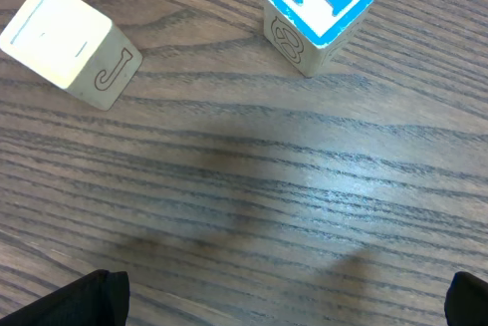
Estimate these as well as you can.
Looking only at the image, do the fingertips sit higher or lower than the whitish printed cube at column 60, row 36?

lower

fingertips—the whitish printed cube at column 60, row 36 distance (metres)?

0.11

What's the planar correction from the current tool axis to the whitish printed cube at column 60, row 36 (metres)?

0.08 to the left; 0.07 up

